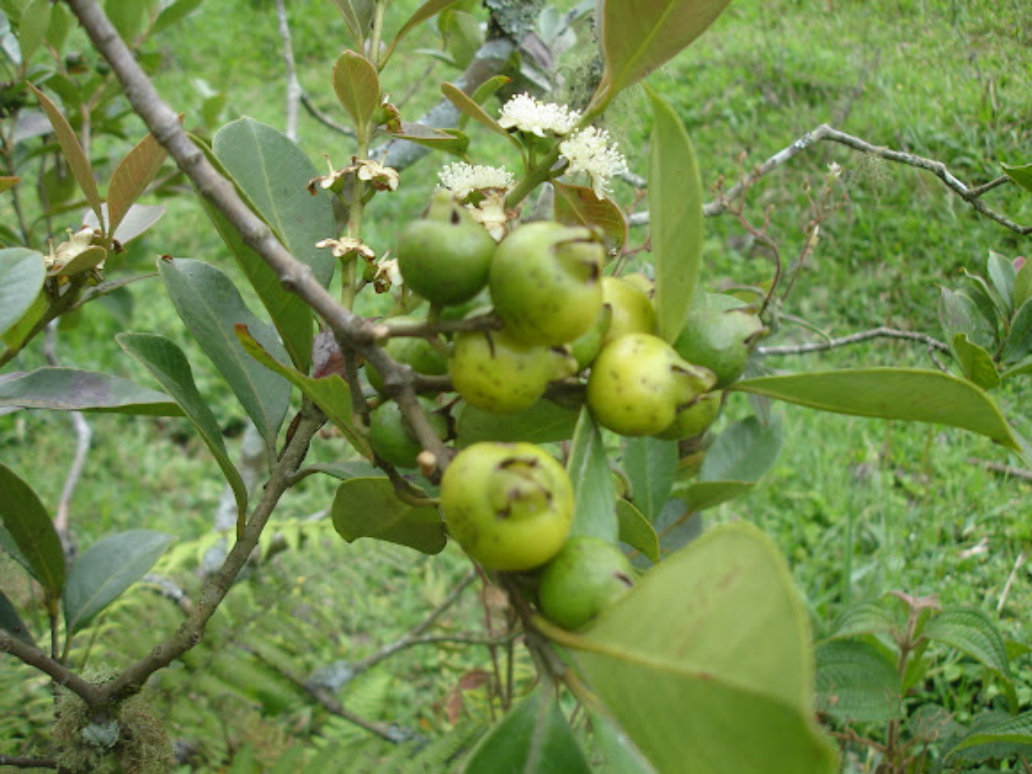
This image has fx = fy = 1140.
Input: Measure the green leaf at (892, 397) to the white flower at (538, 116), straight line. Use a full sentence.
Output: The white flower at (538, 116) lies at a distance from the green leaf at (892, 397) of about 14.9 centimetres.
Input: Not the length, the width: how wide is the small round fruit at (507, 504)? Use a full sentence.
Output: Edge to edge, the small round fruit at (507, 504) spans 2.9 centimetres.
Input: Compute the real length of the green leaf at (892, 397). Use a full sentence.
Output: Taking its longest dimension, the green leaf at (892, 397) measures about 6.5 centimetres.
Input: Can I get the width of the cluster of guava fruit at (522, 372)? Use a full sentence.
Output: To fit around the cluster of guava fruit at (522, 372), the fingers should spread 8.9 centimetres.
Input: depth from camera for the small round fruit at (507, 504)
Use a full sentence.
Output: From where the picture was taken, the small round fruit at (507, 504) is about 23.5 centimetres away.
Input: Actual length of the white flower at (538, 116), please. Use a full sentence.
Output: The maximum extent of the white flower at (538, 116) is roughly 2.4 centimetres.
